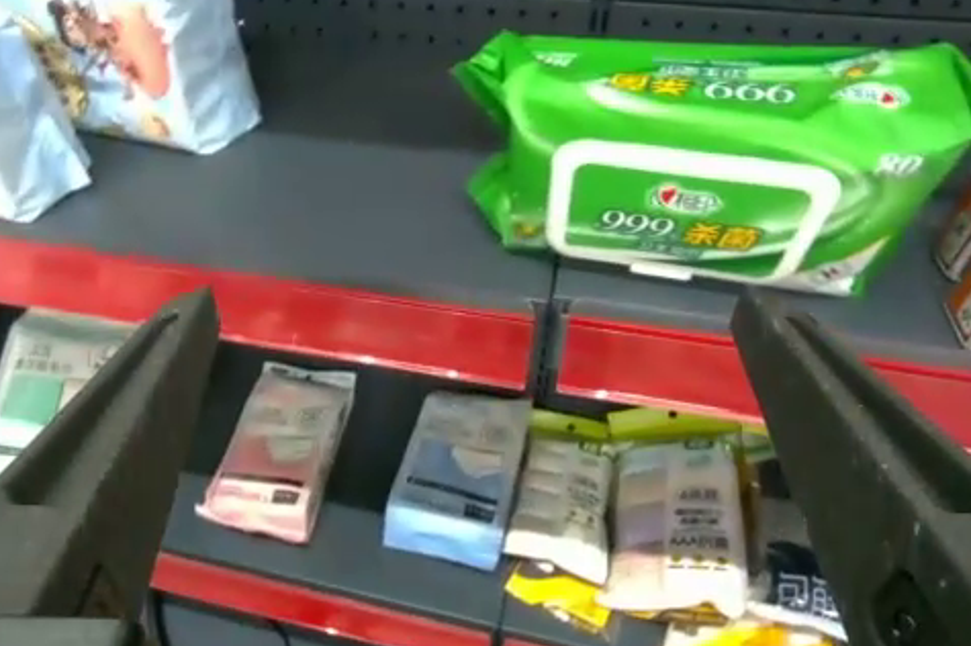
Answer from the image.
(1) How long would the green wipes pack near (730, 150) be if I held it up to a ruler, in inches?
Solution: 8.0 inches
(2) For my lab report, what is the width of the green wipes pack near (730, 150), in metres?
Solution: 0.106 metres
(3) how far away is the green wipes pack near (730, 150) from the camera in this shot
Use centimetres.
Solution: 27.5 centimetres
